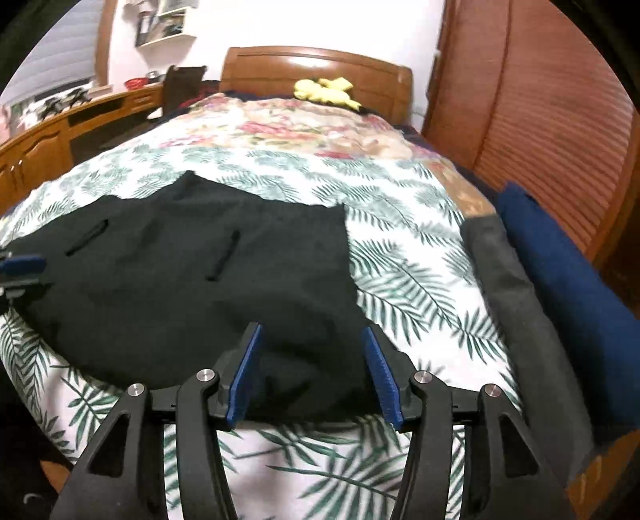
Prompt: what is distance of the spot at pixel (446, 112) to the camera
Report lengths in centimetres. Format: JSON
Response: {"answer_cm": 107.9}

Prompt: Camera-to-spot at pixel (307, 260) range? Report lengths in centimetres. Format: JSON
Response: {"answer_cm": 24.3}

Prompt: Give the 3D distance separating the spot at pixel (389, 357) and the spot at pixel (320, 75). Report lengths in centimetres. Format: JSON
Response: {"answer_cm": 197.7}

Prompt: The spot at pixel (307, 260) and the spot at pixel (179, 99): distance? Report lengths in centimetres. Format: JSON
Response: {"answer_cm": 159.5}

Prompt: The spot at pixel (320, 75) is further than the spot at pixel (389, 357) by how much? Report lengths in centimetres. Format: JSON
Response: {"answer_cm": 134.5}

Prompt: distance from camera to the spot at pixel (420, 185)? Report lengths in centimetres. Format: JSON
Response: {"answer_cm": 50.8}

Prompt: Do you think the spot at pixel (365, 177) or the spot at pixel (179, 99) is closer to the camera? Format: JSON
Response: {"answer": "spot at pixel (365, 177)"}

